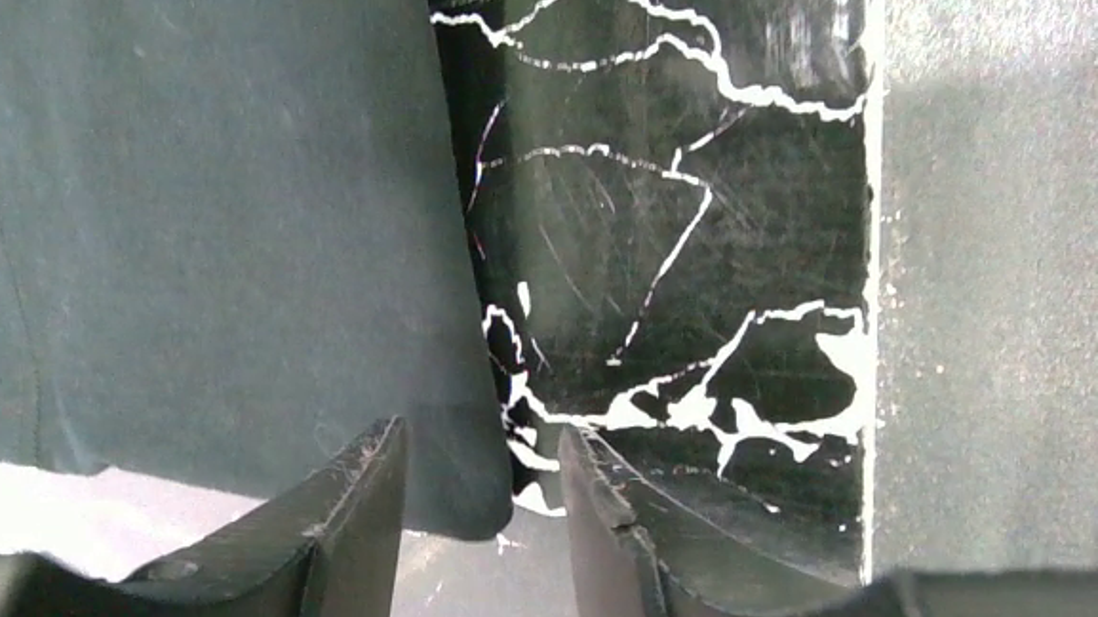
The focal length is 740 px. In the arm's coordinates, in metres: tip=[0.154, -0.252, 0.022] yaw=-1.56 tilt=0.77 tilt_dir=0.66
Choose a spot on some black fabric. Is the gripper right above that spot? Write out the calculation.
Black fabric: at (166, 119)
Going straight down, the gripper lands at: (519, 421)
Offset right in the image: about -0.087 m
Offset up in the image: about 0.063 m
Image right, in the arm's axes = (cos(yaw), sin(yaw)) = (cos(-1.56), sin(-1.56)) = (0.011, -1.000)
Image up, in the arm's axes = (-sin(yaw), cos(yaw)) = (1.000, 0.011)
Move = offset right * image right + offset up * image up = -0.087 * (0.011, -1.000) + 0.063 * (1.000, 0.011) = (0.062, 0.088) m
Goal = tip + move = (0.154, -0.252) + (0.062, 0.088) = (0.216, -0.164) m
Length of the move = sqrt(0.062^2 + 0.088^2) = 0.108 m
Lined up (within 0.02 m)? 0.108 >= 0.02, so no
